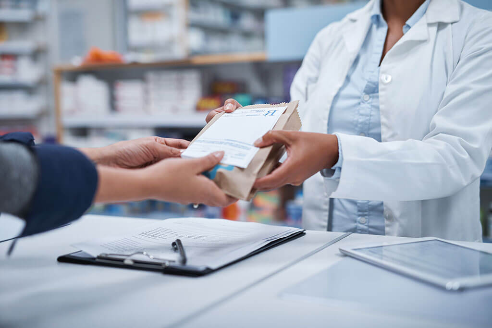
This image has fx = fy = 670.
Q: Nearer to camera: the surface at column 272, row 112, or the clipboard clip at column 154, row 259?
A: Between the surface at column 272, row 112 and the clipboard clip at column 154, row 259, the one that comes first in depth is the clipboard clip at column 154, row 259.
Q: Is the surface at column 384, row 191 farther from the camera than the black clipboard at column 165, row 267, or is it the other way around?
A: Of the surface at column 384, row 191 and the black clipboard at column 165, row 267, the camera is farther from the surface at column 384, row 191.
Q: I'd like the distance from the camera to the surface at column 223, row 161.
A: The depth at the surface at column 223, row 161 is 102.8 centimeters.
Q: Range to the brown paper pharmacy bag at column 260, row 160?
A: The brown paper pharmacy bag at column 260, row 160 lies at roughly 101.1 centimeters from the camera.
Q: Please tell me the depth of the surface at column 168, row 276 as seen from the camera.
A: Relative to the camera, the surface at column 168, row 276 sits at a depth of 92.8 centimeters.
